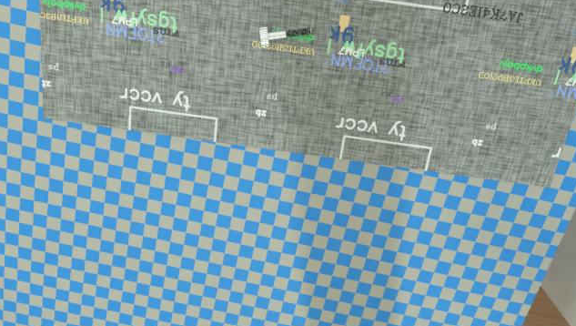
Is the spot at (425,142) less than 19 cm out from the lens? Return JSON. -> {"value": false}
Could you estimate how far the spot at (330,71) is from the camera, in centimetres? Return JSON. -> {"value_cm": 41}
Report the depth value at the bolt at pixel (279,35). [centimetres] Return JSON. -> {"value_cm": 39}
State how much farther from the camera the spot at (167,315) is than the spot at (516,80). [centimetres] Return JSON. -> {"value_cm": 8}
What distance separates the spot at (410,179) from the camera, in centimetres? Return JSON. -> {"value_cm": 44}
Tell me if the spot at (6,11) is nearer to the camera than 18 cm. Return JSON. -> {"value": false}
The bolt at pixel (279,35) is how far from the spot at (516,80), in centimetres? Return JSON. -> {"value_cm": 18}
